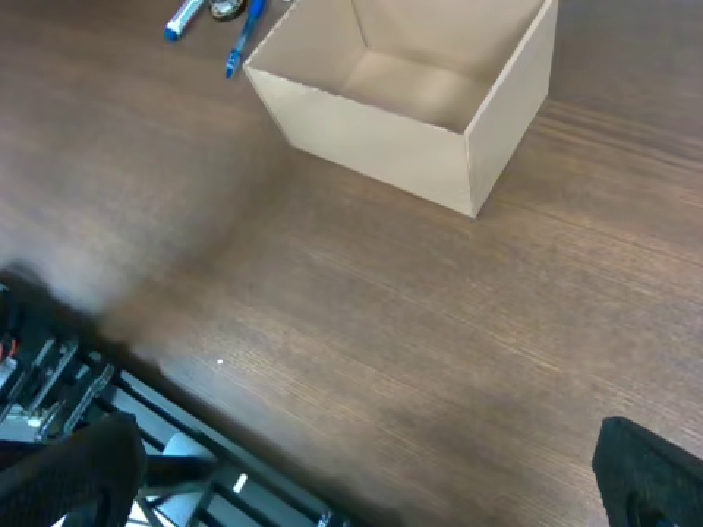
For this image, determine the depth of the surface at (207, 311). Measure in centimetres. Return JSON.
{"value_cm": 41.4}
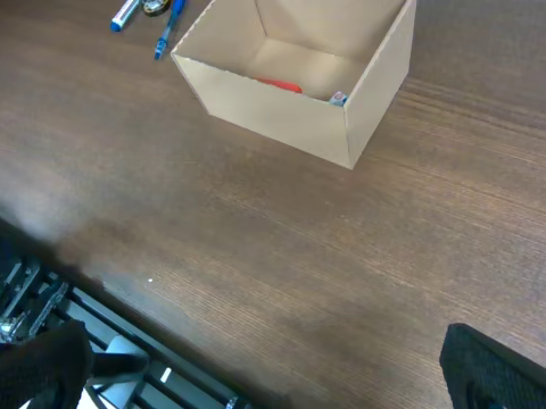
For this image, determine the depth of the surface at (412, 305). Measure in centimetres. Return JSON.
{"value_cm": 31.5}
